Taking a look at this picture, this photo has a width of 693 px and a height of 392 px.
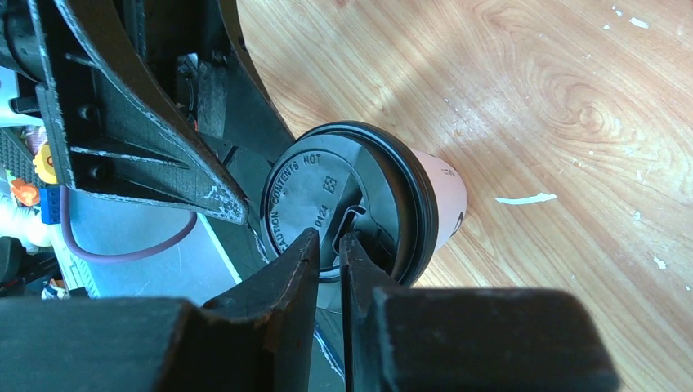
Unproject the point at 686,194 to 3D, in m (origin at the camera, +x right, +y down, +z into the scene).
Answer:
(0.173, 0.000, 0.175)

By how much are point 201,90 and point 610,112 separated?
0.23 meters

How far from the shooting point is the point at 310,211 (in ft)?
0.52

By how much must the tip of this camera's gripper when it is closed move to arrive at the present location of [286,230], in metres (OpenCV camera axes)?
(-0.021, -0.001, 0.018)

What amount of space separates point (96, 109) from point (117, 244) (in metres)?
0.48

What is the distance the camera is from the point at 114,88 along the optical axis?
0.15m

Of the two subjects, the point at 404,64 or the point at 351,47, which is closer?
the point at 404,64

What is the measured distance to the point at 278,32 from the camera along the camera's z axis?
324 mm

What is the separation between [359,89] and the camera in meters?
0.28

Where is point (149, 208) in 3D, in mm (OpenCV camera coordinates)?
(-264, 20, 477)

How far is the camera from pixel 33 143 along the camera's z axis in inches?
25.44

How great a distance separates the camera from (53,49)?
12.8 cm

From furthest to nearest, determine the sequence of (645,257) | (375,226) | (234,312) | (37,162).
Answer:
1. (37,162)
2. (645,257)
3. (375,226)
4. (234,312)

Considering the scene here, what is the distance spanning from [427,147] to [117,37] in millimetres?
190

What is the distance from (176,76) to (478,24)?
0.19 m

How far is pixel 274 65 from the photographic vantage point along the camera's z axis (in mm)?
330

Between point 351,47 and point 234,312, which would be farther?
point 351,47

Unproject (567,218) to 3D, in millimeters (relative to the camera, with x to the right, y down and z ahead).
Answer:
(132, 14, 205)

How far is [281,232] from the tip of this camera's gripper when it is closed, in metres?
0.03

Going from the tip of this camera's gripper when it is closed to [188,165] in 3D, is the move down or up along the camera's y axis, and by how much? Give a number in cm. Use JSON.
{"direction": "up", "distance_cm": 3.1}

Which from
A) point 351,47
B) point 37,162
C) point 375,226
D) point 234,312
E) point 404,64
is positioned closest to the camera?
point 234,312

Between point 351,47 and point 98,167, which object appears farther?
point 351,47

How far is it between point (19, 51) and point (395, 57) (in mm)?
217

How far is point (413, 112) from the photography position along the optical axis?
0.833 ft

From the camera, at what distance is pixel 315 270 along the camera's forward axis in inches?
5.23

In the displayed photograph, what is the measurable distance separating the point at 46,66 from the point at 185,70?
0.08 meters

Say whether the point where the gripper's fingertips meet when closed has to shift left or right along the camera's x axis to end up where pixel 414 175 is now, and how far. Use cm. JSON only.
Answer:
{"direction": "right", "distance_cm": 3.5}
